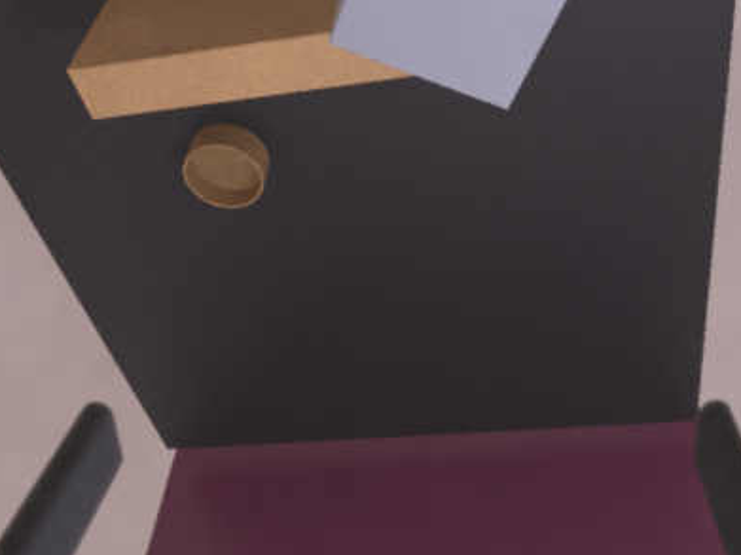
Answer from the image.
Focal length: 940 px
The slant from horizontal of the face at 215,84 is 0°.
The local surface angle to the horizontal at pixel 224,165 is 0°.
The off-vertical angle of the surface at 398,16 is 90°.
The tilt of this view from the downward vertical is 45°.
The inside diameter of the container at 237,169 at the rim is 2 inches.
